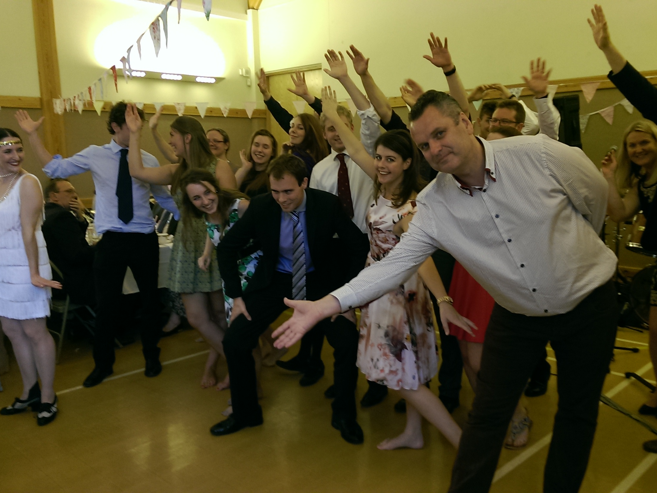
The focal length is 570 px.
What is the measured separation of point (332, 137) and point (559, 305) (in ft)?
6.64

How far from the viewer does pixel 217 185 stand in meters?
3.30

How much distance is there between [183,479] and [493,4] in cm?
665

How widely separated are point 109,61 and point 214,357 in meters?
6.92

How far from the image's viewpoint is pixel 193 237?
383 cm

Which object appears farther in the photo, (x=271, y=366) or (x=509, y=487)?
(x=271, y=366)

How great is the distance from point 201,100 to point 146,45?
123cm

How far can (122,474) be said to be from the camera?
2743 millimetres

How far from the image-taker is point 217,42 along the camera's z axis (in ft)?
33.2

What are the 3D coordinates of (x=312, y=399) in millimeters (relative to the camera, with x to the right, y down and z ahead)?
(-98, 953, 3572)

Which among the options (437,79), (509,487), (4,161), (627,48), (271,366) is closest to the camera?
(509,487)

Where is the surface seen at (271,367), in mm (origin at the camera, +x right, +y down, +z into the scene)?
(-412, 875, 4153)

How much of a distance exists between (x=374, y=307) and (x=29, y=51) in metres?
7.76

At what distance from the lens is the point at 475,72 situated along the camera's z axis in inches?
291

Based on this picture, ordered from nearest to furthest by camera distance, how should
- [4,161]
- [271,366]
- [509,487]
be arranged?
[509,487]
[4,161]
[271,366]

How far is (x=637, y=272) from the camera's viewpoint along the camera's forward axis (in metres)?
4.65

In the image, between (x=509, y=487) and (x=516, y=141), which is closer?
(x=516, y=141)

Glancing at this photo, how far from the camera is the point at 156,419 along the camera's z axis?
3.34 meters

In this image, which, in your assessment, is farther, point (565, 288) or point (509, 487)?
point (509, 487)

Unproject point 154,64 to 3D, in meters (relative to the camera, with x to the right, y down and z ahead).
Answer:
(-2.81, -2.95, 9.36)

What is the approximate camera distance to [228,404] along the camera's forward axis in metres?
3.50

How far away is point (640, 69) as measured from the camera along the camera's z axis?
6.05 metres

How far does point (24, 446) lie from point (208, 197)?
63.9 inches
